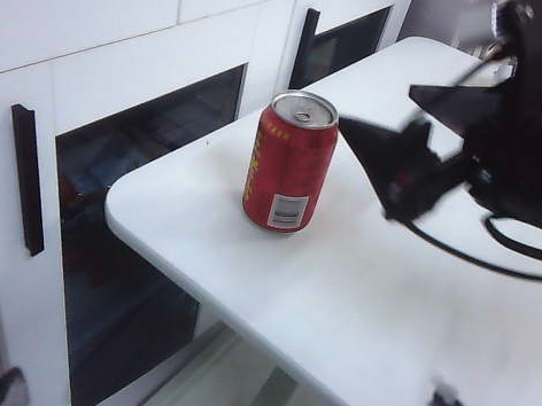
### Would you say the can seen at x=289, y=162 sits under 0.2 meters away from the camera?
No

### How far away from the viewer does point x=281, y=156 sit? In m, please. Number only.
0.398

### Point x=190, y=226 is how far from the camera? In m, please. Number only.
0.441

### How far off is point x=425, y=40 from whoever took this picture? In m, please. Number only.
0.881

### Would you say point x=359, y=83 lies more than 0.32 meters from where the camera is?
Yes

### Need depth of point x=415, y=218 from the camera. In m, please. Number only.
0.292

### What's the distance to point x=533, y=397 from the camera position? In m, please. Number only.
0.379

### Point x=299, y=70 is how far from the camera? In m, please. Number only.
0.702

